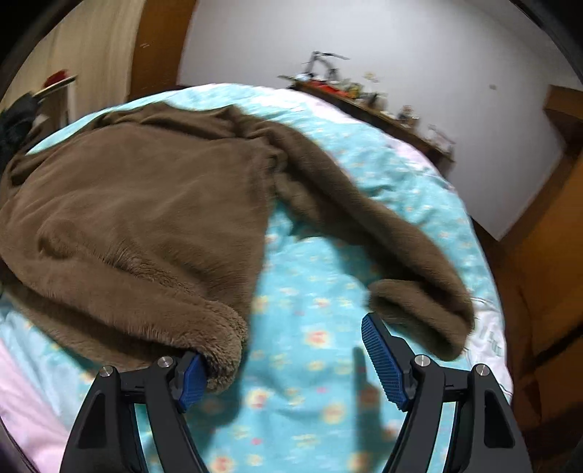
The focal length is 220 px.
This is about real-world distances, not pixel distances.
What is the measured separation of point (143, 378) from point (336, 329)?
137mm

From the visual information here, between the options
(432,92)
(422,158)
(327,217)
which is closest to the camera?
(327,217)

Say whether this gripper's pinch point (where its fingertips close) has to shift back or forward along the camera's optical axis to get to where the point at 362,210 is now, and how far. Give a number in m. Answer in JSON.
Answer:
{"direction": "forward", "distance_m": 0.110}

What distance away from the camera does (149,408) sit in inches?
1.84

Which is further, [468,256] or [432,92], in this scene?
[432,92]

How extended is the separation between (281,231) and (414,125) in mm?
2467

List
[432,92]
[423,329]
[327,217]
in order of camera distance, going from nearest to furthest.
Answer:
[423,329] → [327,217] → [432,92]

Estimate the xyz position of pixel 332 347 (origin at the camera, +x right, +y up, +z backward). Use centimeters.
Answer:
(2.6, -6.5, -14.9)

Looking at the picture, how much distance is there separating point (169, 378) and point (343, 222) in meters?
0.261

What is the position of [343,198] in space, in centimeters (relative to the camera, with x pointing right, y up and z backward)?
(5.7, 6.9, -25.8)

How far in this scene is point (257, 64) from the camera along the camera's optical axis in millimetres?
2050

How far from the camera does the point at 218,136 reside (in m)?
0.402

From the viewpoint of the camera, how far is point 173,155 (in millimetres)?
312

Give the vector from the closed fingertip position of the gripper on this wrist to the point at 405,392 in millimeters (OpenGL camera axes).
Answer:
(37, -11, 68)

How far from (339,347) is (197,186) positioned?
0.243 metres

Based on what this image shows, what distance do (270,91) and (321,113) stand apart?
0.317 meters

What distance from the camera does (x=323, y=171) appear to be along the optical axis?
0.277 m

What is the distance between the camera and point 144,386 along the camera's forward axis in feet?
0.187

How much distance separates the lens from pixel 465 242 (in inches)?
13.49

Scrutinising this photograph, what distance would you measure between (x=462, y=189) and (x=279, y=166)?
2772 millimetres

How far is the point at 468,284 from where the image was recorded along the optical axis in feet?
1.018

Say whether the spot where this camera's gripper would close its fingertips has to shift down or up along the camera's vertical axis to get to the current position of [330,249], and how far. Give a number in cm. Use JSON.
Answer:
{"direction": "up", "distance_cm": 4.5}

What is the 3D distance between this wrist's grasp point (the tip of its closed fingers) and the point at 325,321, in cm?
5.0

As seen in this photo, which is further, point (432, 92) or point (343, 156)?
point (432, 92)

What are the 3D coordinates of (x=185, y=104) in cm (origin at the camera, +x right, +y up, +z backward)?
(-32.6, 44.8, -49.5)

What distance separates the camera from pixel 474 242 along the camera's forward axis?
37.0cm

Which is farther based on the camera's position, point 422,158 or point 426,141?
point 426,141
